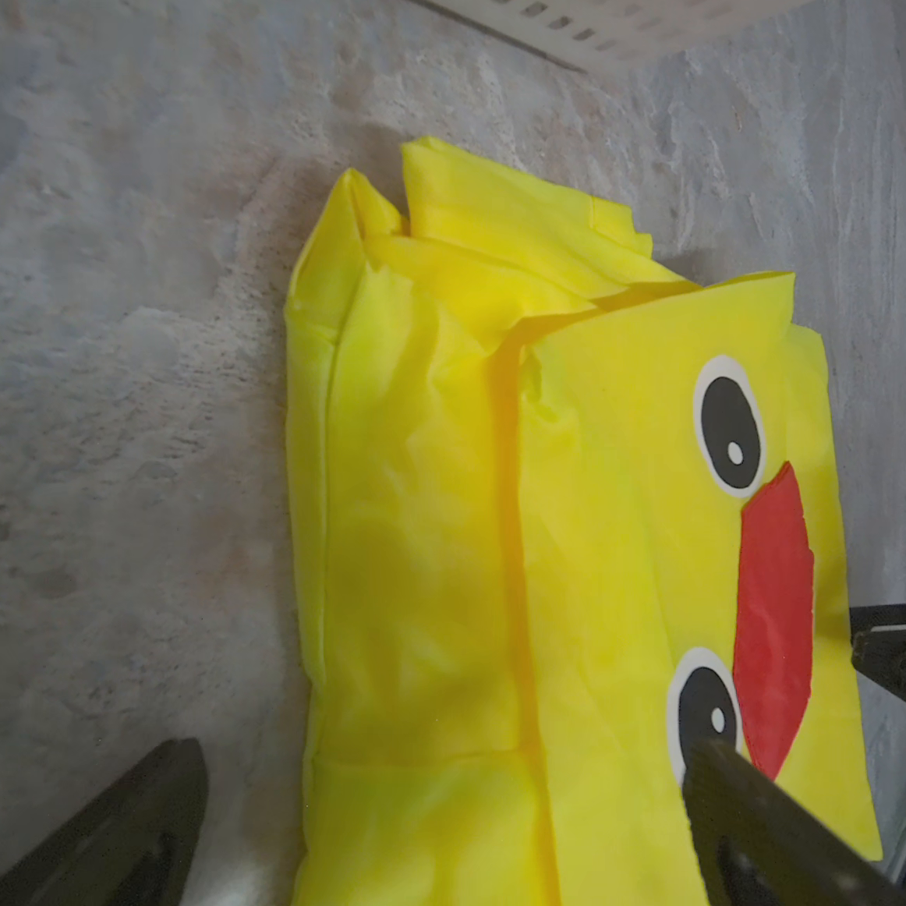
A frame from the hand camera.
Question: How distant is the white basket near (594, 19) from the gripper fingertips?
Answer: 17.6 cm

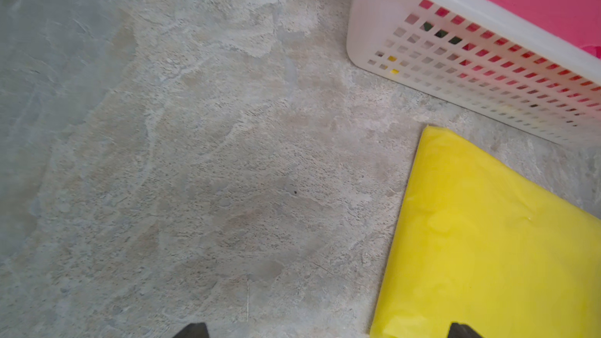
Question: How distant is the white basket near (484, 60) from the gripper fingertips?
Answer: 17.5 cm

